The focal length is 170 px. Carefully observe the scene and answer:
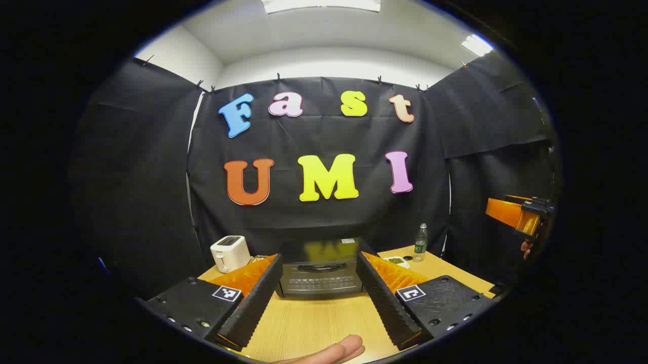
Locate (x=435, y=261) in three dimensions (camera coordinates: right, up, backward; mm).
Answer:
(550, -411, -557)

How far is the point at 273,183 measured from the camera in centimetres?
93.1

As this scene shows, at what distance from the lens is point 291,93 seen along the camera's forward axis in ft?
3.18

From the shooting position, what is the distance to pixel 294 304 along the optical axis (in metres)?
0.41

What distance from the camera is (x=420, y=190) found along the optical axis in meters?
0.96

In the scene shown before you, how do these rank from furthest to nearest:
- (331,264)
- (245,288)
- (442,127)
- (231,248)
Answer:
(442,127) → (231,248) → (331,264) → (245,288)

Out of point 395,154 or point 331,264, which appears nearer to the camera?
point 331,264

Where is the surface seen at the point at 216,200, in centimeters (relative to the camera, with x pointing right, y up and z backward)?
(-66.9, -10.2, -86.6)

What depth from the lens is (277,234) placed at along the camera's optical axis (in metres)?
0.91

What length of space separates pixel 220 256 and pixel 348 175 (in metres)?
0.84

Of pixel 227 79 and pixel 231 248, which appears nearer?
pixel 231 248

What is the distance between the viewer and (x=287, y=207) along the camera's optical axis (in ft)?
3.04

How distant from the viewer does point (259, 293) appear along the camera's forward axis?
76mm

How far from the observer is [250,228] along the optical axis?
897 millimetres

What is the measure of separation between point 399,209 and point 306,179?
629mm

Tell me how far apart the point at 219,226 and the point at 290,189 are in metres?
0.56

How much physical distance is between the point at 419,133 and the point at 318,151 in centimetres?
74.9
